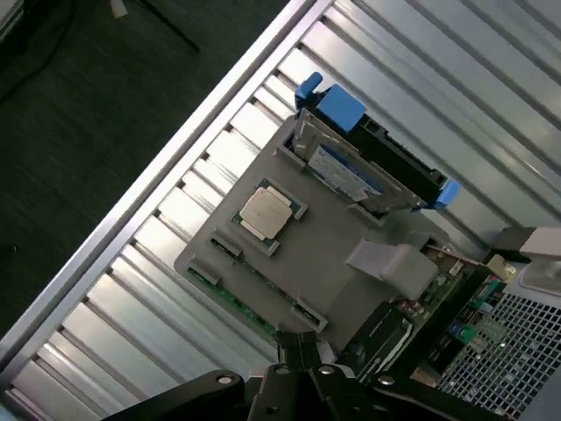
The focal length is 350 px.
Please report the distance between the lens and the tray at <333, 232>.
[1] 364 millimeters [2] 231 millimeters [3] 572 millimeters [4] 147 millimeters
[1] 364 millimeters
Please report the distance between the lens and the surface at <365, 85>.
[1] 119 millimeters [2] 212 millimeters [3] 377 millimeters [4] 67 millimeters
[3] 377 millimeters
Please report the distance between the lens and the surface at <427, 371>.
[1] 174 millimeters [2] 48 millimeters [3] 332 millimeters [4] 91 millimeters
[3] 332 millimeters
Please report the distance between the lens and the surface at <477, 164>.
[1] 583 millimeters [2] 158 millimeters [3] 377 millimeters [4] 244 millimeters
[3] 377 millimeters
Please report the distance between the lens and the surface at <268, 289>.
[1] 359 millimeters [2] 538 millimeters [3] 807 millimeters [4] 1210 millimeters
[1] 359 millimeters
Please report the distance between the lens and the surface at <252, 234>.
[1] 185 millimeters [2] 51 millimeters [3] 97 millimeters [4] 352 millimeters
[4] 352 millimeters
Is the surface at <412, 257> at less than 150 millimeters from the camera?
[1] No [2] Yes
[1] No
